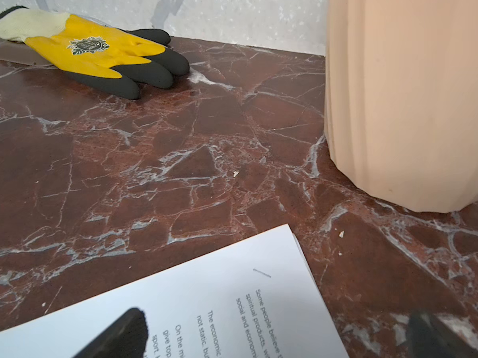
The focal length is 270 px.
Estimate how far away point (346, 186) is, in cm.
23.6
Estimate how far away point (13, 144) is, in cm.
25.6
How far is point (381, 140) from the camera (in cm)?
18.2
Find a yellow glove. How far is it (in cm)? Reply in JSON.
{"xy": [105, 57], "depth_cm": 32.6}
